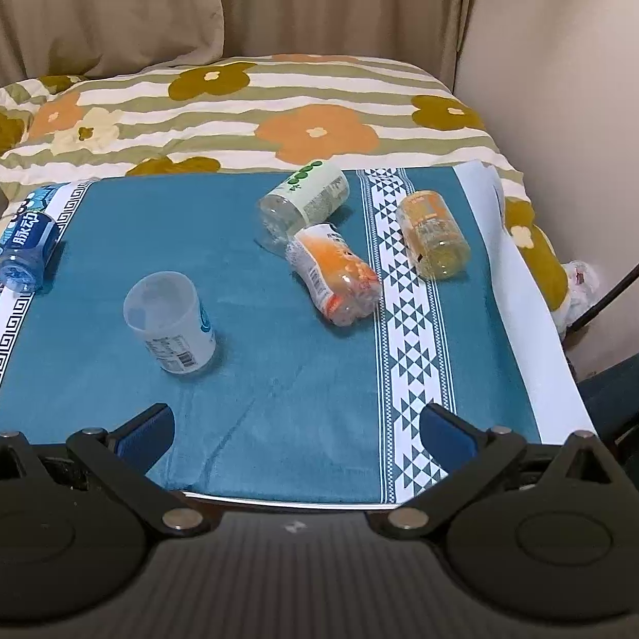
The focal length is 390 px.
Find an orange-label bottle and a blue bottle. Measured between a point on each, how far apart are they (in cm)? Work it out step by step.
Orange-label bottle: pixel (337, 275), depth ≈ 32.2 cm
Blue bottle: pixel (28, 247), depth ≈ 36.1 cm
Offset across the image ≈ 34.6 cm
Depth offset = 36.1 - 32.2 = 3.9 cm
Total distance = sqrt(offset across the image^2 + depth offset^2) = sqrt(34.6^2 + 3.9^2) = 34.8 cm
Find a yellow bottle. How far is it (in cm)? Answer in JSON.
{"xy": [432, 234], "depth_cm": 34.8}
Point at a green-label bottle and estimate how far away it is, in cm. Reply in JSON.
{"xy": [303, 198], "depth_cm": 36.8}
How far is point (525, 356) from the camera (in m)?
0.294
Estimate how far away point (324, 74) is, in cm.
98.1
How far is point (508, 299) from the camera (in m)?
0.324
